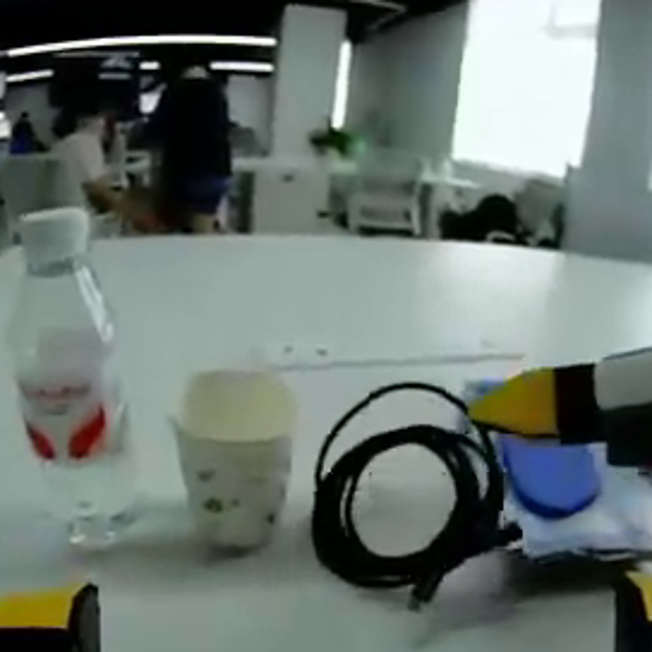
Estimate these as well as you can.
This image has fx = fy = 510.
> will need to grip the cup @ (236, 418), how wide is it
The cup @ (236, 418) is approximately 5.2 centimeters in width.
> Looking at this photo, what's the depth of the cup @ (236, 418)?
The distance between the lens and the cup @ (236, 418) is 27.6 centimeters.
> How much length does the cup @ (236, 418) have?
From one end to the other, the cup @ (236, 418) is roughly 9.5 centimeters.
